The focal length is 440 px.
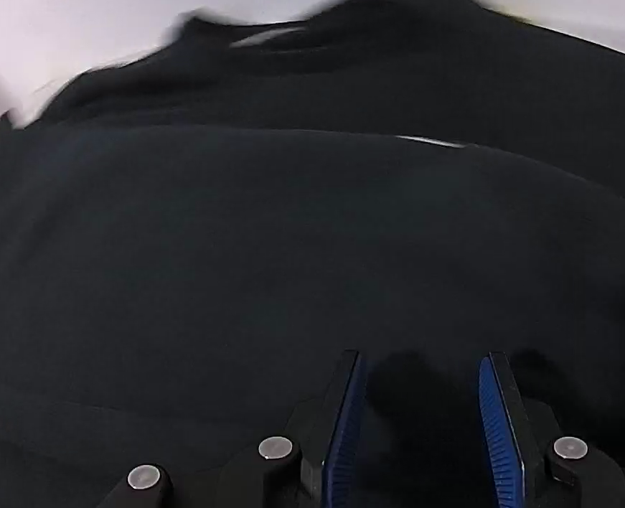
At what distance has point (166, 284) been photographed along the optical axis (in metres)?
0.166

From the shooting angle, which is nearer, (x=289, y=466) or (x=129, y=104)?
(x=289, y=466)

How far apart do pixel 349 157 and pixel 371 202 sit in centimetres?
2.2

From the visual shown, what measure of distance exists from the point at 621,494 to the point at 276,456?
0.062 metres

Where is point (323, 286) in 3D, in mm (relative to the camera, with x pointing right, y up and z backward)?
(4, -11, -146)

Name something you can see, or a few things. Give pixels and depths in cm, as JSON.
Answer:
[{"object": "shirt", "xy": [342, 230], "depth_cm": 15.4}]

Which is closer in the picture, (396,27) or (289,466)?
(289,466)

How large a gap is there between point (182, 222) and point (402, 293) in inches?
3.75

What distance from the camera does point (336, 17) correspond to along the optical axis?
259 mm

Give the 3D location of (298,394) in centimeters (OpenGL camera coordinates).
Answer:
(-0.5, -4.2, -12.9)

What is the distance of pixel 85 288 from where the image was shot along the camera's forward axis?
17.8cm

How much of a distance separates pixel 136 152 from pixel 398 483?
186 millimetres

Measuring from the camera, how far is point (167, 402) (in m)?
0.143

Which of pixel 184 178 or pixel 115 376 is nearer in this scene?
pixel 115 376

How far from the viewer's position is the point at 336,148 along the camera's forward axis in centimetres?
16.9

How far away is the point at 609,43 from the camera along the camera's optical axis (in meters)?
0.224

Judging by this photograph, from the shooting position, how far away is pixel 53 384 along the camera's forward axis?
6.29 inches

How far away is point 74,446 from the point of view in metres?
0.142
